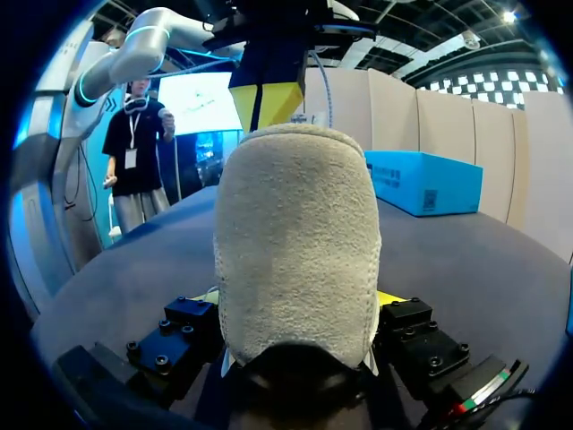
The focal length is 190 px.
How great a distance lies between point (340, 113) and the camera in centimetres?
160.2

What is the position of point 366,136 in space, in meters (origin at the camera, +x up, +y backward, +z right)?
(0.816, -1.625, 0.655)

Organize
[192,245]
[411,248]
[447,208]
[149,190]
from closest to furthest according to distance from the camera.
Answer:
1. [411,248]
2. [192,245]
3. [447,208]
4. [149,190]

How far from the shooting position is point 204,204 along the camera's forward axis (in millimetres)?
492

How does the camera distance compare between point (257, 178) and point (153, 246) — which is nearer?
point (257, 178)

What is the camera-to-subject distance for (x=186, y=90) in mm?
1215

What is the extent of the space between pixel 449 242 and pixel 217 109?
191.6 centimetres

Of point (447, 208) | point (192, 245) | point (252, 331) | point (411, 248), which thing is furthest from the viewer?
point (447, 208)

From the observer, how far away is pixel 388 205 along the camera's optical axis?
447mm

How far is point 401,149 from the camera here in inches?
68.40

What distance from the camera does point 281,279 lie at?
5.8 cm

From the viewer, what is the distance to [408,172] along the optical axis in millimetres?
370

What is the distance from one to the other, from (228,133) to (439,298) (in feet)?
6.921

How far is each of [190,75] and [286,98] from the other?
6.504 ft

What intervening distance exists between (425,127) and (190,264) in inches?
97.93

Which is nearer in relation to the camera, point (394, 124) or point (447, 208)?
point (447, 208)

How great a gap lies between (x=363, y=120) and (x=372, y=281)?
1.911 m

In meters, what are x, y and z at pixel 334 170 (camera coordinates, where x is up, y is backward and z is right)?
(0.017, -0.061, 0.012)

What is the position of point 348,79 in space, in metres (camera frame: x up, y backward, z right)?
(1.430, -1.470, 0.500)

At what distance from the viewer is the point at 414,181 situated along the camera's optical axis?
351mm

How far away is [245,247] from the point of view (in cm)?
6.1

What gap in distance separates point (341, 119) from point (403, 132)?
736mm
